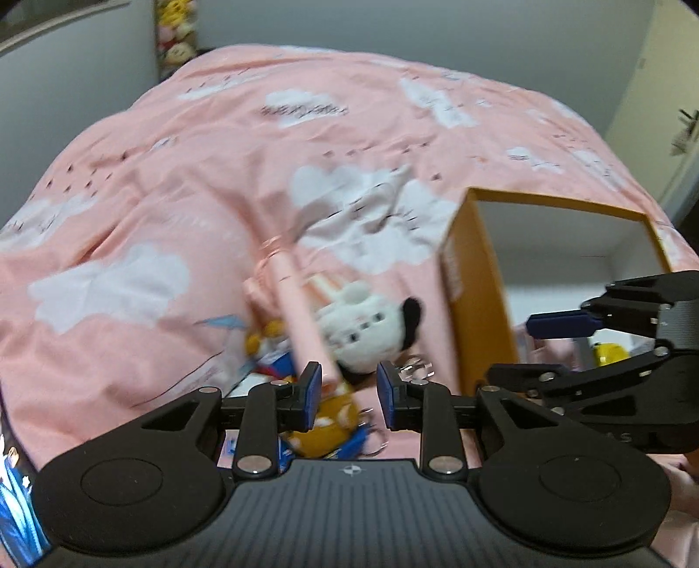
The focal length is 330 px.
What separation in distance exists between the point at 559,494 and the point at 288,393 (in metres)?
0.087

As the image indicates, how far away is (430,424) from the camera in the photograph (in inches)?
3.05

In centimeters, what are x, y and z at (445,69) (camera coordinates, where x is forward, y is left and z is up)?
(103.5, -37.3, 88.0)

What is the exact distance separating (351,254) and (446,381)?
172 mm

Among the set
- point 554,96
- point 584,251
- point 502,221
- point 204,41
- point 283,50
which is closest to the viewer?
point 502,221

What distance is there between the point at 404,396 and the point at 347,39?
2.115 meters

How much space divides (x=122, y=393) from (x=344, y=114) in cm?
62.3

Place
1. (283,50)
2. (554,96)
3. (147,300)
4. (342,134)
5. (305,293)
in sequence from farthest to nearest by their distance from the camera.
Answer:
(554,96) > (283,50) > (342,134) > (305,293) > (147,300)

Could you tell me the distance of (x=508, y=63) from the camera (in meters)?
1.538

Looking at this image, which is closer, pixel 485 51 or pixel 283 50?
pixel 283 50

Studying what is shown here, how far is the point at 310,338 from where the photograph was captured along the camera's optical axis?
0.257m

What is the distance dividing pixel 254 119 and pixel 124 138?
0.265 metres

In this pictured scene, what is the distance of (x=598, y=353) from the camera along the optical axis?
259 millimetres

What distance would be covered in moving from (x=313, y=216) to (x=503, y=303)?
0.793ft

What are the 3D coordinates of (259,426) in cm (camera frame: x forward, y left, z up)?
(7.6, 2.4, -3.4)

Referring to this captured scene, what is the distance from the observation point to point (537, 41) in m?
1.367

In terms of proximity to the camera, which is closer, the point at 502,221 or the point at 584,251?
the point at 502,221

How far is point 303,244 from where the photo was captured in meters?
0.378

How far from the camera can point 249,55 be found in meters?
0.833

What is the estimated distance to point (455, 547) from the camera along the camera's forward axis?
38 mm

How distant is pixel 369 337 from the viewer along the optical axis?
0.274 metres

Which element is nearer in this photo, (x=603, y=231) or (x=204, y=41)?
(x=603, y=231)

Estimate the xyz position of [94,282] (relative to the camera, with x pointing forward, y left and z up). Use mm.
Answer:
(197, 201, 7)
